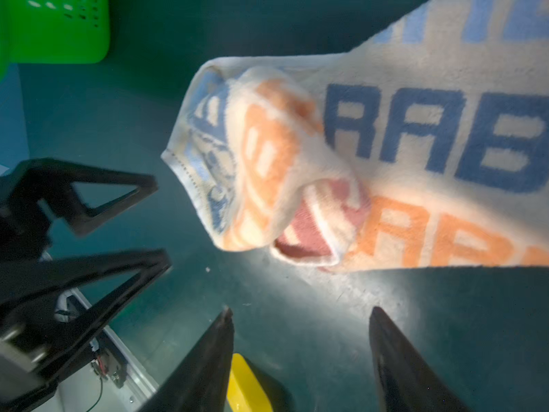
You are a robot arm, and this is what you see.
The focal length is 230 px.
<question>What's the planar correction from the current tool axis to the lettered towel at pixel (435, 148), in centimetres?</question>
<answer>7.6 cm right / 5.1 cm up</answer>
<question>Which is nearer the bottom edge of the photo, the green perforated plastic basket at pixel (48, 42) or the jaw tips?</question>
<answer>the jaw tips</answer>
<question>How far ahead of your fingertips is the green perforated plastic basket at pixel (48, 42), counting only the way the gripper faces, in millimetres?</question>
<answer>roughly 194 mm</answer>
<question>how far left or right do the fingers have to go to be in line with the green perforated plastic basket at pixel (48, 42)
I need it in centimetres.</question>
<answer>23.1 cm left</answer>
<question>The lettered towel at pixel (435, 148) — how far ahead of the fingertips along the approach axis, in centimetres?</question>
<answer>roughly 5.8 cm</answer>
